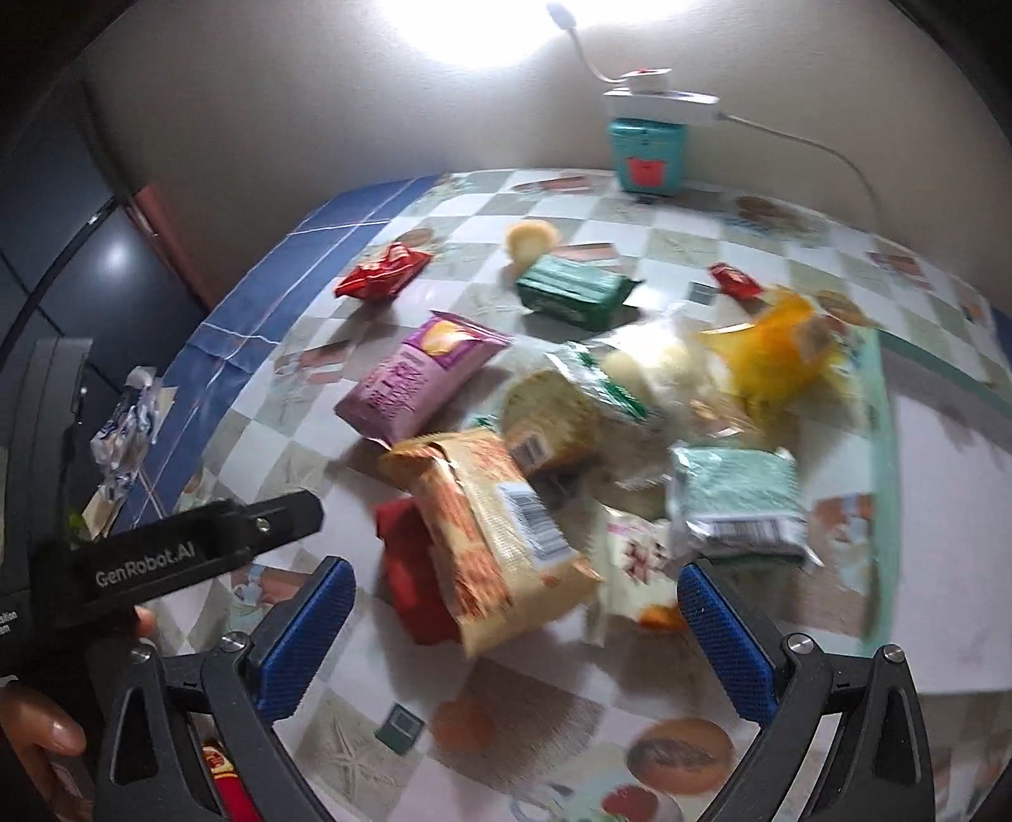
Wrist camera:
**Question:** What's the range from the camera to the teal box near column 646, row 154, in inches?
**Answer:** 11.9 inches.

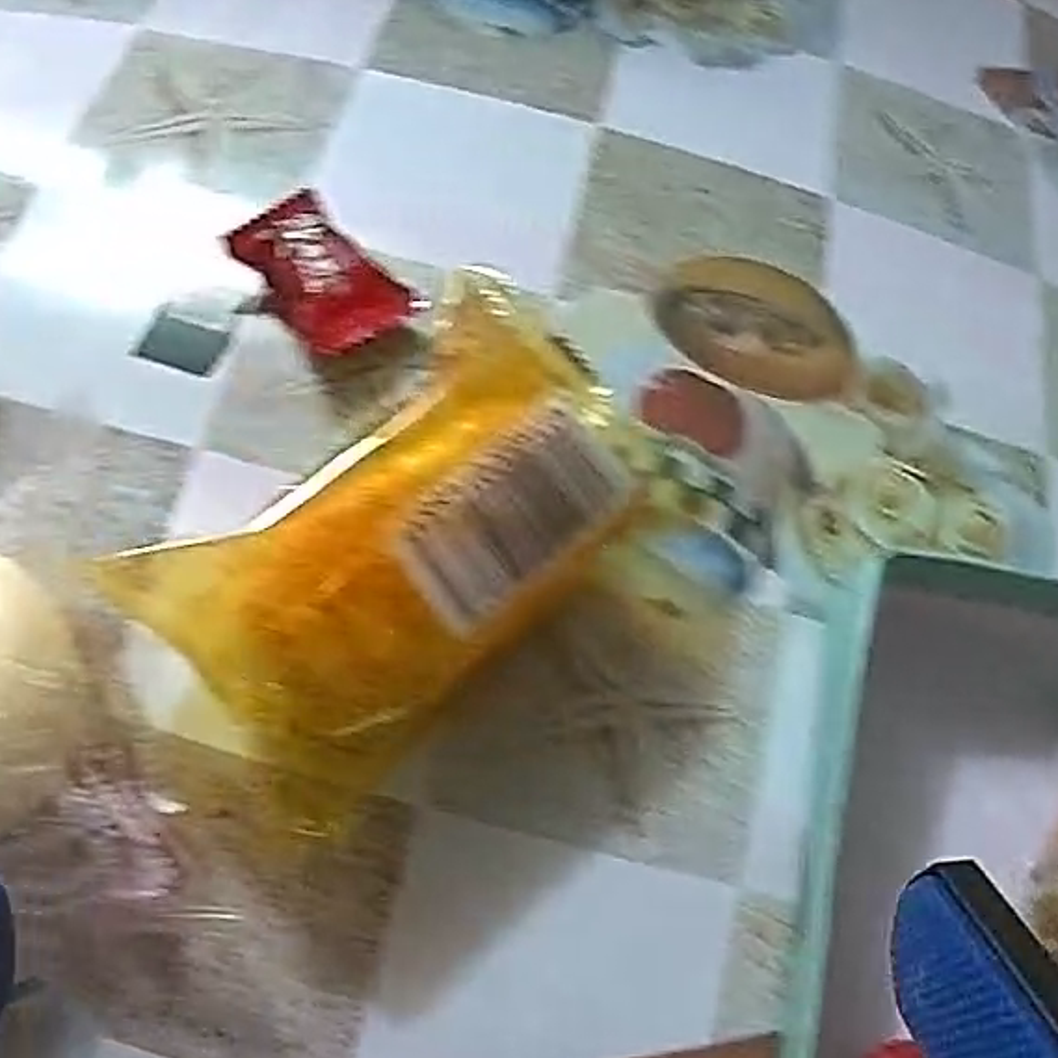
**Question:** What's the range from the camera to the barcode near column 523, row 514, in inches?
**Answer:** 8.0 inches.

